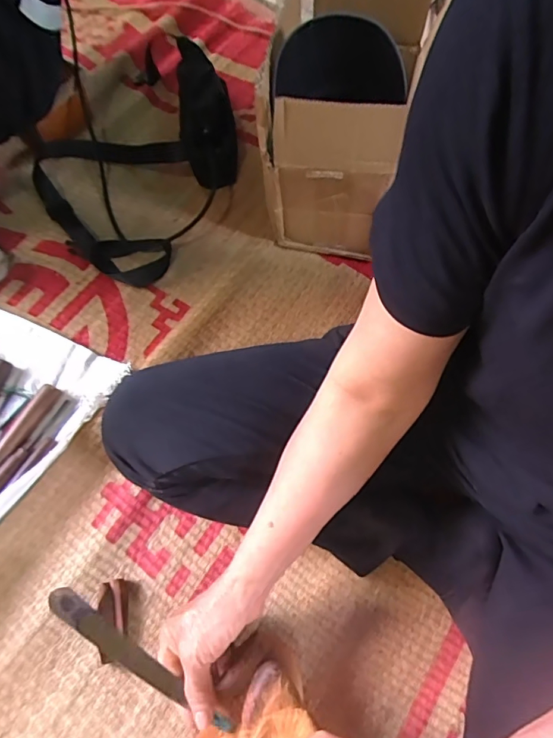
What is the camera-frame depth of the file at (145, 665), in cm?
39.9
